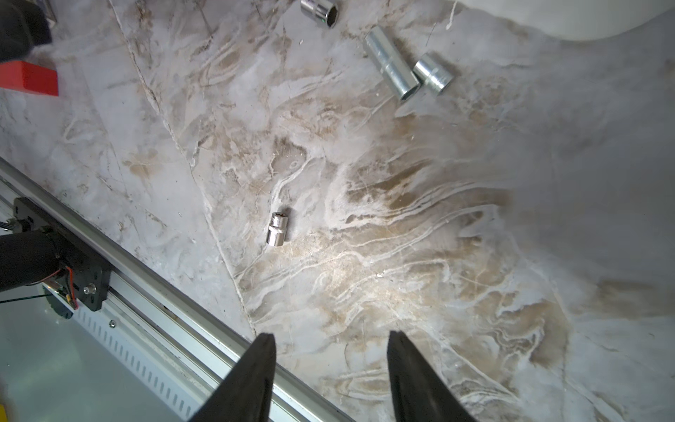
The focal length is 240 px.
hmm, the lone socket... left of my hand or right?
left
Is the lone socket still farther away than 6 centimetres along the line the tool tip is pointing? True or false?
true
